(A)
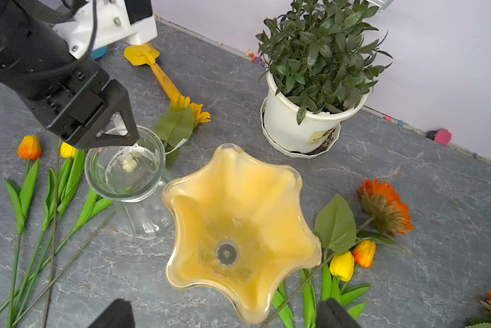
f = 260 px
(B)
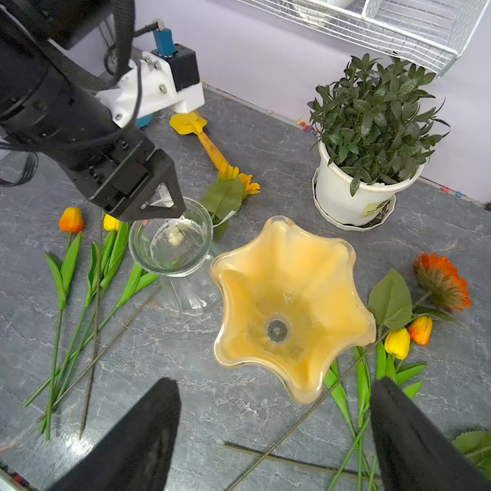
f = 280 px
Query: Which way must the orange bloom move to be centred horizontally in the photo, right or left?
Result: left
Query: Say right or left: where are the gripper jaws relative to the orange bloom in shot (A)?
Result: left
